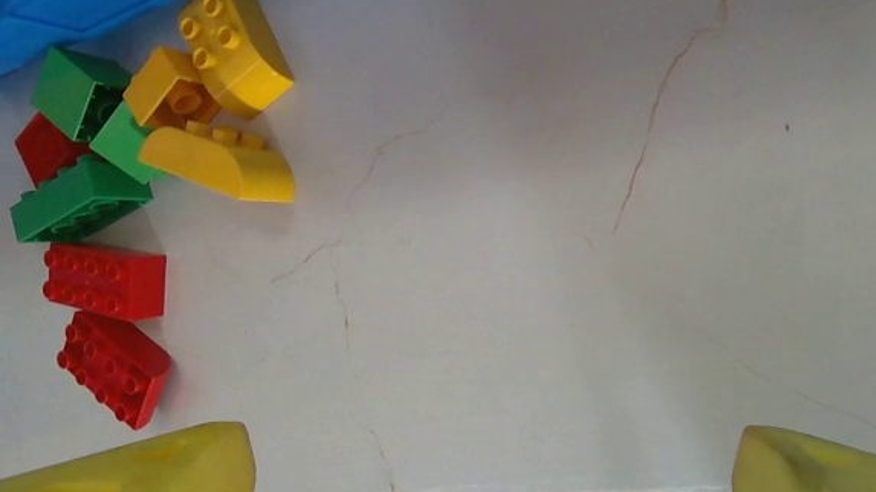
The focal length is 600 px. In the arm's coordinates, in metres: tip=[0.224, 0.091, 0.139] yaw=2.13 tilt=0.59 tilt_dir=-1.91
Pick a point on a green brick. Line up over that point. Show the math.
Green brick: at (89, 193)
Spot straight below the gripper: (632, 329)
Gap right in the image: about -0.243 m
Gap up in the image: about 0.051 m
Image right, in the arm's axes = (cos(yaw), sin(yaw)) = (cos(2.13), sin(2.13)) = (-0.531, 0.848)
Image up, in the arm's axes = (-sin(yaw), cos(yaw)) = (-0.848, -0.531)
Move = gap right * image right + gap up * image up = -0.243 * (-0.531, 0.848) + 0.051 * (-0.848, -0.531) = (0.086, -0.233) m
Target = tip + move = (0.224, 0.091) + (0.086, -0.233) = (0.310, -0.142) m
Distance to move = sqrt(0.086^2 + (-0.233)^2) = 0.248 m
Already lined up (within 0.02 m)? 0.248 >= 0.02, so no
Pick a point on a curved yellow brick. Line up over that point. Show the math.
Curved yellow brick: at (225, 161)
Spot straight below the gripper: (632, 329)
Gap right in the image: about -0.158 m
Gap up in the image: about 0.062 m
Image right, in the arm's axes = (cos(yaw), sin(yaw)) = (cos(2.13), sin(2.13)) = (-0.531, 0.848)
Image up, in the arm's axes = (-sin(yaw), cos(yaw)) = (-0.848, -0.531)
Move = gap right * image right + gap up * image up = -0.158 * (-0.531, 0.848) + 0.062 * (-0.848, -0.531) = (0.031, -0.167) m
Target = tip + move = (0.224, 0.091) + (0.031, -0.167) = (0.255, -0.076) m
Distance to move = sqrt(0.031^2 + (-0.167)^2) = 0.170 m
Already lined up (within 0.02 m)? 0.170 >= 0.02, so no
